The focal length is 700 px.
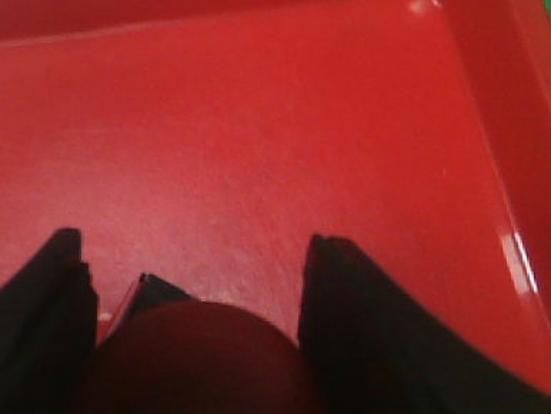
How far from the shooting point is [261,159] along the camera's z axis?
0.268 m

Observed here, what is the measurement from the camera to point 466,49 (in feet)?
0.959

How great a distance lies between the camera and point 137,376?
0.105m

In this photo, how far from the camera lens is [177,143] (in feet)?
0.855

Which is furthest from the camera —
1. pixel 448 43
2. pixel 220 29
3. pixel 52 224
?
pixel 448 43

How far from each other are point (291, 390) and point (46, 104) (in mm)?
180

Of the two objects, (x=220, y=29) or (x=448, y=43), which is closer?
(x=220, y=29)

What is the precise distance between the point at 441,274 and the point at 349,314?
17.7 cm

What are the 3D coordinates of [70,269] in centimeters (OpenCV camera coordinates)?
(-3.1, 0.9, 10.6)

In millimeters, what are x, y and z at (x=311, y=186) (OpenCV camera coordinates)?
(14, -8, 270)

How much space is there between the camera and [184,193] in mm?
257

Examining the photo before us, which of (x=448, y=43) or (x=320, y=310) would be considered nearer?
(x=320, y=310)

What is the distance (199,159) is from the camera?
0.858ft

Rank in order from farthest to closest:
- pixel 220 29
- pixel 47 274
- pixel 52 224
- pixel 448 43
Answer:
pixel 448 43, pixel 220 29, pixel 52 224, pixel 47 274

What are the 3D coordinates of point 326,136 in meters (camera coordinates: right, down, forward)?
(0.020, -0.028, 0.276)

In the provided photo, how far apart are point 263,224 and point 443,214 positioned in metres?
0.071

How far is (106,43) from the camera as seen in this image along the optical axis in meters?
0.262

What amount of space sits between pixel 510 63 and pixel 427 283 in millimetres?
90

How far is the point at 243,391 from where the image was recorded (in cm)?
10.3

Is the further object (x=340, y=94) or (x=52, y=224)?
(x=340, y=94)

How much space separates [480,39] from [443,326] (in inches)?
8.52

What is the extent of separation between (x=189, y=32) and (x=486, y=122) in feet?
0.409

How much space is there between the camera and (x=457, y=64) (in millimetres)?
295
